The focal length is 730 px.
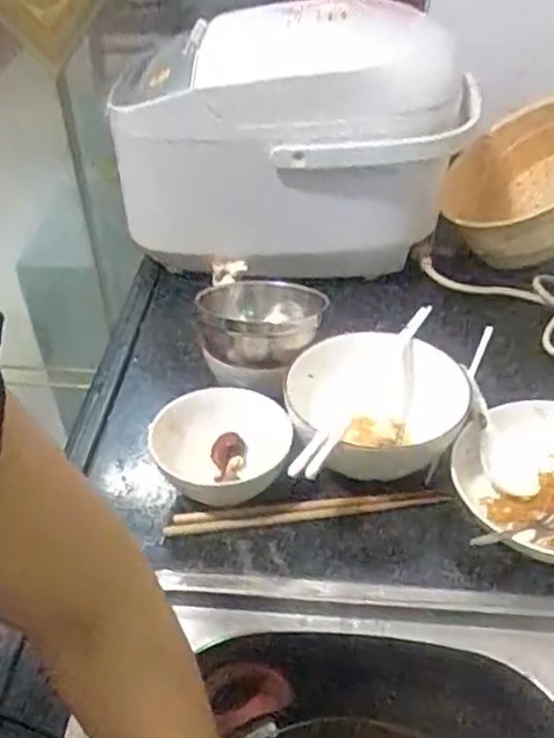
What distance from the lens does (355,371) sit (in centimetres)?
64.8

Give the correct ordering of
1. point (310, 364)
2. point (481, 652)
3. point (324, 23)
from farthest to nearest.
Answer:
point (324, 23) > point (310, 364) > point (481, 652)

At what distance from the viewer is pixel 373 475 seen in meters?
0.574

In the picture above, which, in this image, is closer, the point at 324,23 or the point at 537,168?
the point at 324,23

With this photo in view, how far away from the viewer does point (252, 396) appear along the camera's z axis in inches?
23.53

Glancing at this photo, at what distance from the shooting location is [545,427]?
0.627 meters

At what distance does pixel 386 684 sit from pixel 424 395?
25.7cm

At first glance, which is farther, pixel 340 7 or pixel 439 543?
pixel 340 7

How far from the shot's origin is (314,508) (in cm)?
57.8

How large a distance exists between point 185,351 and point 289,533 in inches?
10.14

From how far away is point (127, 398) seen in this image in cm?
69.2

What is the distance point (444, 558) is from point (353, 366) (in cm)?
18.9

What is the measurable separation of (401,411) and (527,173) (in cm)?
41.8

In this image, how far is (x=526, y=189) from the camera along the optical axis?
94.4 centimetres

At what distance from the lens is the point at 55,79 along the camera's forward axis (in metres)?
1.271

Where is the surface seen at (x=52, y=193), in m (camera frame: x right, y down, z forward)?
(-0.404, -0.304, 1.405)

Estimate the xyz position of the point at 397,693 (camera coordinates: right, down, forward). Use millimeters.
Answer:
(89, 237, 504)

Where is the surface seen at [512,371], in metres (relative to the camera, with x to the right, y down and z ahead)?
(0.233, 0.006, 0.742)

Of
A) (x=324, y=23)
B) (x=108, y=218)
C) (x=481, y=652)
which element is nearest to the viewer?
(x=481, y=652)

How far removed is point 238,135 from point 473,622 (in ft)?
1.526

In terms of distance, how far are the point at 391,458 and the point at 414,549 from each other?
0.236 ft

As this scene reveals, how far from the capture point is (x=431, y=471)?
0.595 metres

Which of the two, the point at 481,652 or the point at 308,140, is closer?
the point at 481,652
